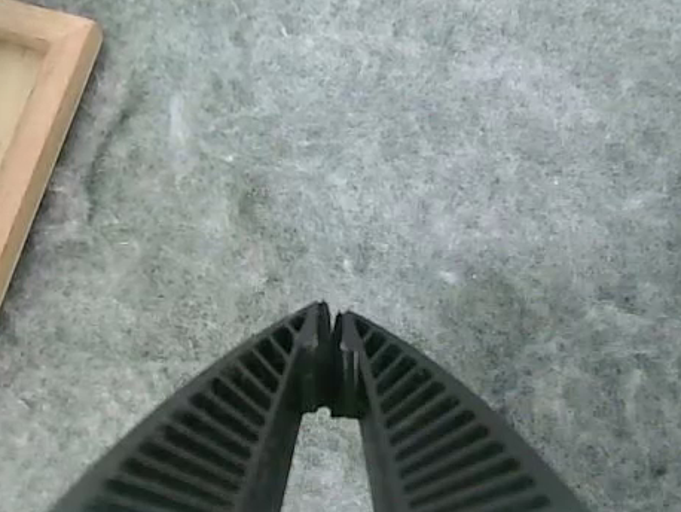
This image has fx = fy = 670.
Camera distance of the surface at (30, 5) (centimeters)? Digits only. 20.8
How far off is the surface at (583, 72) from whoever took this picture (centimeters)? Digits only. 20.4
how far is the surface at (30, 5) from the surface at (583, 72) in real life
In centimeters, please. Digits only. 17.2
